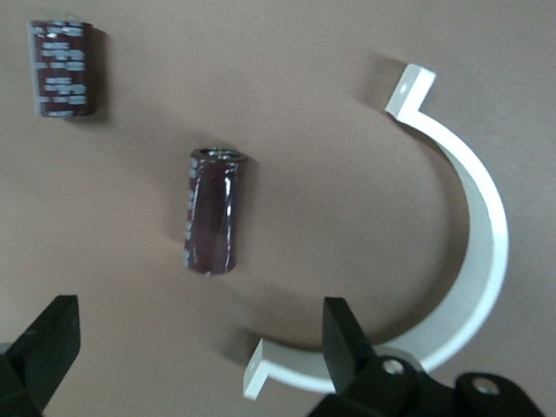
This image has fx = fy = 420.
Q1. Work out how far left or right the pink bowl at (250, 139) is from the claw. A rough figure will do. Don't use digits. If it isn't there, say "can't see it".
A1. can't see it

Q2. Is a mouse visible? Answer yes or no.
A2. no

